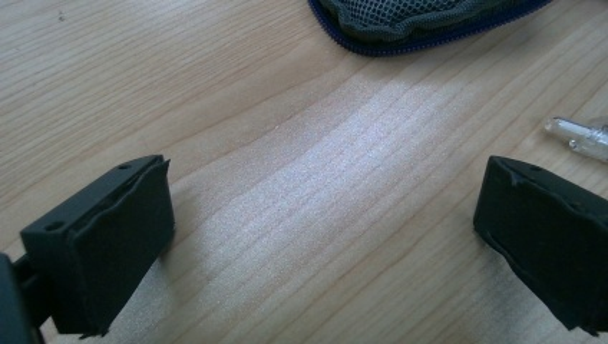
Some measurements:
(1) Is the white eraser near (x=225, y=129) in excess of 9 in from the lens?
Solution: I don't see a white eraser.
(2) How far away does the pencil case near (x=422, y=22) sit from the point where this was shot? No need to be exact.
Solution: Roughly 4 in
